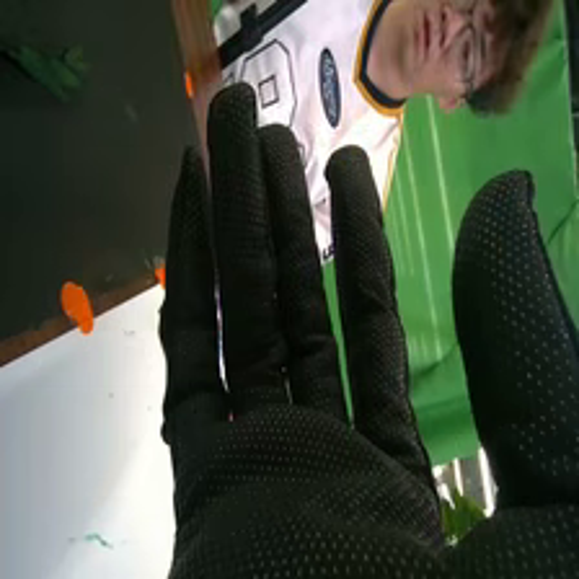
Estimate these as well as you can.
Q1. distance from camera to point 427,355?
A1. 123.9 cm

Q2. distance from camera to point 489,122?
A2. 118.6 cm

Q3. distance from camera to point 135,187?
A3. 24.9 cm

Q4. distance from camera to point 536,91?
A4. 114.0 cm

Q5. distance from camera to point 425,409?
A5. 126.5 cm

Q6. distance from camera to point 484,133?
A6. 119.3 cm

